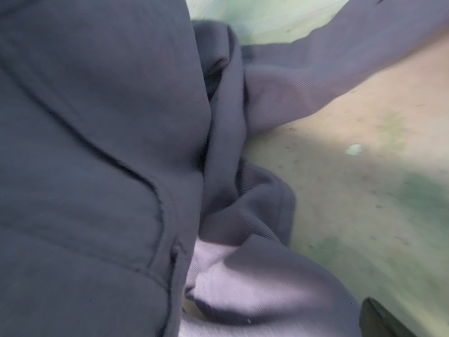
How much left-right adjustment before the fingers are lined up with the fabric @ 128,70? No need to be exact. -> 6 centimeters to the left
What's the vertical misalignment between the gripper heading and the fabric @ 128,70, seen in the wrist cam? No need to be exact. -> 8 centimeters up
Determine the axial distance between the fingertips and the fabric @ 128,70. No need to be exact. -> 5 centimeters
